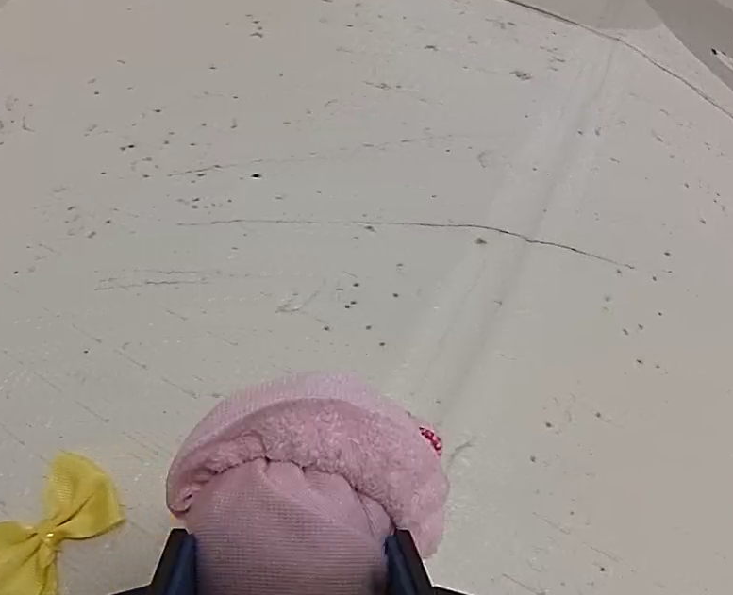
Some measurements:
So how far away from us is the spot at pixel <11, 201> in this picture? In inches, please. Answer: 9.9 inches
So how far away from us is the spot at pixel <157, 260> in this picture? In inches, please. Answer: 9.3 inches
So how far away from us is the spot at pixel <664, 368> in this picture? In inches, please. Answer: 9.4 inches
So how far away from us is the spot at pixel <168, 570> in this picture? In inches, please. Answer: 3.6 inches
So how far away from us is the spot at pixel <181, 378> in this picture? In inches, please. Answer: 8.2 inches
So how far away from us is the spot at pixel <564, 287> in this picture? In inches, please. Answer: 10.0 inches
